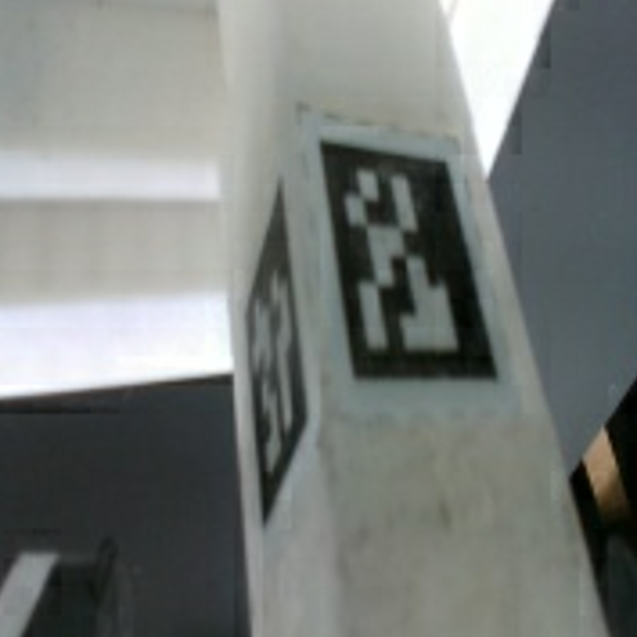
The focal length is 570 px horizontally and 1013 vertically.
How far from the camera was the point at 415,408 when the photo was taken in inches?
2.61

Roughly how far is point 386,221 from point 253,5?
31 millimetres

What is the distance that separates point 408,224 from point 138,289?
0.079m

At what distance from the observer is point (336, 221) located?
7.2 cm

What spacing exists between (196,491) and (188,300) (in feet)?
0.378

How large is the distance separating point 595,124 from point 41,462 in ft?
0.654

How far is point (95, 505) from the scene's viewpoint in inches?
9.01

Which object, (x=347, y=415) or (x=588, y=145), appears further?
(x=588, y=145)

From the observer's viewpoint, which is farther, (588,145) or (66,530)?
(66,530)

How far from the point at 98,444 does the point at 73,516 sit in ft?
0.108

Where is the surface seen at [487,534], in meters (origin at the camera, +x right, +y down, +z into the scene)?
(0.019, 0.014, 0.064)

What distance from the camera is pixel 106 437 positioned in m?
0.207

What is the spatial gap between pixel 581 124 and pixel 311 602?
152mm

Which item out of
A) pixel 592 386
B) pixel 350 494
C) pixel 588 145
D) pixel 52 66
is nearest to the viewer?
pixel 350 494

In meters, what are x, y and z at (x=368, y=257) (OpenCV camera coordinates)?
(0.006, -0.004, 0.072)

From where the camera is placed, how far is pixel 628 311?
0.806ft

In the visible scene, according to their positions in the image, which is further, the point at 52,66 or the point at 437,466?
the point at 52,66

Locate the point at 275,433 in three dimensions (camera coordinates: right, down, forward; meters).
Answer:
(-0.006, 0.009, 0.077)

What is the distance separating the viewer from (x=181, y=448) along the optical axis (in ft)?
0.729

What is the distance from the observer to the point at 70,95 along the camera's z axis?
113mm

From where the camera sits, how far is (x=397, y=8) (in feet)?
0.296

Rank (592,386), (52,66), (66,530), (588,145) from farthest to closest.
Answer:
(592,386) → (66,530) → (588,145) → (52,66)

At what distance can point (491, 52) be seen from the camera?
0.113 metres
